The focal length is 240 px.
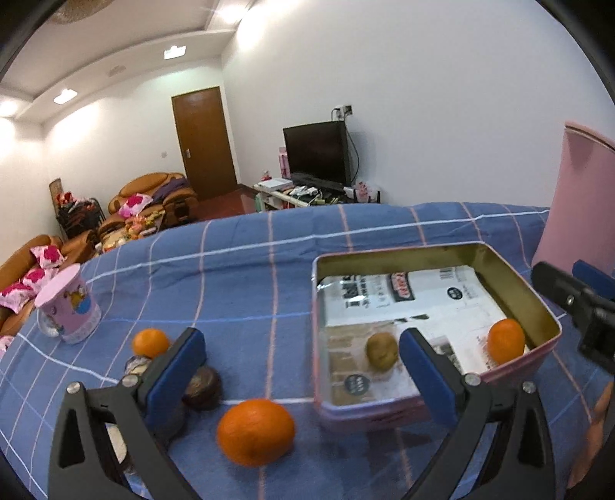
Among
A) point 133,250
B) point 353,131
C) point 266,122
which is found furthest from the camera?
point 266,122

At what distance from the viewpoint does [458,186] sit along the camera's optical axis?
0.908 meters

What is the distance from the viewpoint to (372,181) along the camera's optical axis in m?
1.417

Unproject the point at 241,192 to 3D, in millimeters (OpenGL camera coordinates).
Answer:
(-1044, 1245, -3964)

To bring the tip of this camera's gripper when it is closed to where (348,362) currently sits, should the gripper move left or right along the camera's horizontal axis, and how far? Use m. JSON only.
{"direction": "right", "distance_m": 0.038}

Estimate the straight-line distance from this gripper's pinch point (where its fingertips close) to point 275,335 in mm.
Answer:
85

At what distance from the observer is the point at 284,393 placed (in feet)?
0.511

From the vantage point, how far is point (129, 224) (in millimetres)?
1649

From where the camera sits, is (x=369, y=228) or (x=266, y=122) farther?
(x=266, y=122)

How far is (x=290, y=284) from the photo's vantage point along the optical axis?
0.837 feet

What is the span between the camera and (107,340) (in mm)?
207

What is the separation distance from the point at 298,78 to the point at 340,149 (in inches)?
36.67

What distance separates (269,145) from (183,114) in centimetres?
206.5

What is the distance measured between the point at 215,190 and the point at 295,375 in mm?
4333

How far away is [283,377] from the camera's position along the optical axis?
16.9 centimetres

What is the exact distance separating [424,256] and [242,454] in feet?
0.768

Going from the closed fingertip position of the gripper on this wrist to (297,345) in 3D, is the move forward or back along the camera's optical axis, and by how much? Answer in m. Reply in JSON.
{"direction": "forward", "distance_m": 0.065}

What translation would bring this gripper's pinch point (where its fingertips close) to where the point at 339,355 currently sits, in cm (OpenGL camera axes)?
(3.1, -3.9, -4.8)

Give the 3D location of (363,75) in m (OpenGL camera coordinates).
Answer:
(0.381, 1.150, -1.064)

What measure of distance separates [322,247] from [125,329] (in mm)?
262

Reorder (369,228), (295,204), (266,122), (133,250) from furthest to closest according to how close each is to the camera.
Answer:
(266,122) → (295,204) → (133,250) → (369,228)

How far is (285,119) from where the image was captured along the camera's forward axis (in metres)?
2.030

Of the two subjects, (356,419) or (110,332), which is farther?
(110,332)

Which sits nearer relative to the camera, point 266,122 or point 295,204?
point 295,204

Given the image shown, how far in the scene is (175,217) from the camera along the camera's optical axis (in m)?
2.792

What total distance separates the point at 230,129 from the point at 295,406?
14.539ft

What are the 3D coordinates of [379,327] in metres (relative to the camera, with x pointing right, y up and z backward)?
(0.070, -0.057, -0.195)
